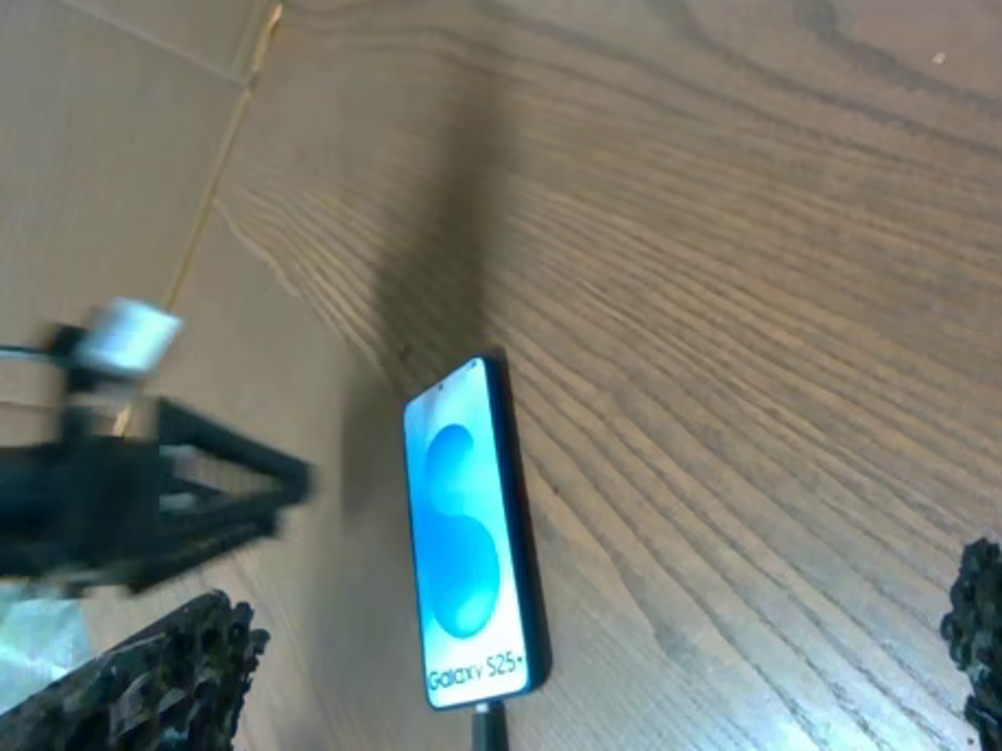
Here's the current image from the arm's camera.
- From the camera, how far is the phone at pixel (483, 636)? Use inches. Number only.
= 12.2
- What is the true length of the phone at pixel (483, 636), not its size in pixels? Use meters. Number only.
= 0.154
